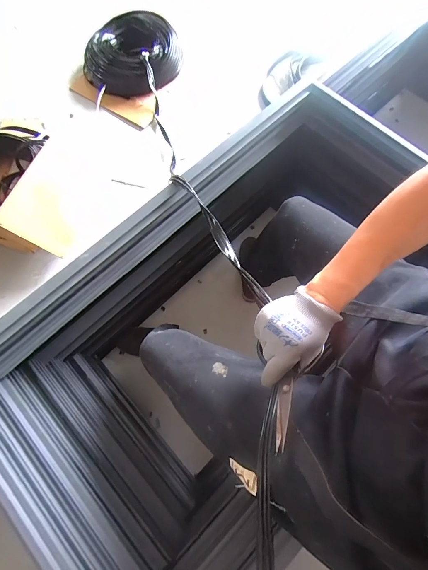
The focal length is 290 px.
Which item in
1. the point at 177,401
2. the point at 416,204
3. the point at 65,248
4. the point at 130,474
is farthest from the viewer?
the point at 65,248

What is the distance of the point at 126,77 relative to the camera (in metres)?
1.353

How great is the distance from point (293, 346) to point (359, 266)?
5.03 inches

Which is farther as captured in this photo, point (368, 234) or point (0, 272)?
point (0, 272)

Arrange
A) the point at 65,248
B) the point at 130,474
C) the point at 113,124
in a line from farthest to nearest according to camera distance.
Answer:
the point at 113,124 > the point at 65,248 > the point at 130,474

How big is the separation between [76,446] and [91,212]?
33.27 inches

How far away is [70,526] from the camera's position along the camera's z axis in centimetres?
47.2

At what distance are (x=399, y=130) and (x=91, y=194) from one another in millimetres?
1467

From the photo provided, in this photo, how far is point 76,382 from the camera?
74.9 cm

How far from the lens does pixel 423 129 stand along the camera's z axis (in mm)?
1396

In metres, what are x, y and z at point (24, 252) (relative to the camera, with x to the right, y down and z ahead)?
(-0.783, -0.136, 1.186)

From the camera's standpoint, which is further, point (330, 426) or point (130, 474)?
point (130, 474)

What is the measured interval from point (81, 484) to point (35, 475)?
0.289 ft

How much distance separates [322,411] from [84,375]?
65.3cm

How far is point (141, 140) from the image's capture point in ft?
4.514

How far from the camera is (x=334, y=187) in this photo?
0.954 m

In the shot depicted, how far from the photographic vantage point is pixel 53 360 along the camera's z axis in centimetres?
73.5

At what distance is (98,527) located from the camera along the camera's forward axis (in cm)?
50.0

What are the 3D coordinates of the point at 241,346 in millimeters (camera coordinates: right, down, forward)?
(103, 231, 1080)

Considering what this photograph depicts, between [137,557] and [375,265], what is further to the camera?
[137,557]

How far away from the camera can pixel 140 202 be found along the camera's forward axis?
3.917ft

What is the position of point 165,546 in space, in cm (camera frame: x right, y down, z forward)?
(-9.4, 50.9, 55.8)

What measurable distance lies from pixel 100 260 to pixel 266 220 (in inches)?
32.10
